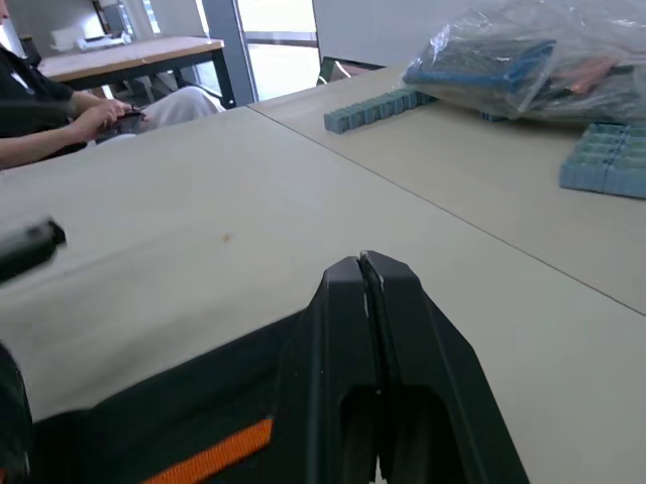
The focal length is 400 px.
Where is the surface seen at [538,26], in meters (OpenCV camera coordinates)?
(0.224, -0.220, 0.401)

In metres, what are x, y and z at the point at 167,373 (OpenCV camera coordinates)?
(-0.078, 0.068, 0.198)

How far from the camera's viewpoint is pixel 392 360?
2.41 inches

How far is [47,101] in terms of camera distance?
3.188ft

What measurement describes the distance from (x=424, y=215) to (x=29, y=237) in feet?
0.819

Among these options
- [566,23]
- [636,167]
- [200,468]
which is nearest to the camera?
[200,468]

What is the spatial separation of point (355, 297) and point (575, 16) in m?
0.447

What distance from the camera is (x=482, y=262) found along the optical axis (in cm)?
24.8

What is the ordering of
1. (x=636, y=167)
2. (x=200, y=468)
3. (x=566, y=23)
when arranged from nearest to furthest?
(x=200, y=468), (x=636, y=167), (x=566, y=23)

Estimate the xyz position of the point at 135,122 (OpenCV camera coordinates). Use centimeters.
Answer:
(-45.6, -28.9, 96.5)

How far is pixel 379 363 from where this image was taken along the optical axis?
6.2 cm

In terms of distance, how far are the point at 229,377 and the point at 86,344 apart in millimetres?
102

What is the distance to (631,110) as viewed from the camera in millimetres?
318

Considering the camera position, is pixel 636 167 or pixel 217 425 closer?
pixel 217 425

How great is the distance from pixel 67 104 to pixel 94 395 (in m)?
1.041

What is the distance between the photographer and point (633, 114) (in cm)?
31.9

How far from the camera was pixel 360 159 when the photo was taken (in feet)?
1.403

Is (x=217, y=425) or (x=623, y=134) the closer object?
(x=217, y=425)

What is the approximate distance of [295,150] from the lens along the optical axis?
0.481m

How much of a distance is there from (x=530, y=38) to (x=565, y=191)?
0.610ft

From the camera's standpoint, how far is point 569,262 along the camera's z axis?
0.778 ft

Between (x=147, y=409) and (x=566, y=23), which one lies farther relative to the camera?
(x=566, y=23)

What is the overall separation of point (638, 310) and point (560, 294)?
0.035m
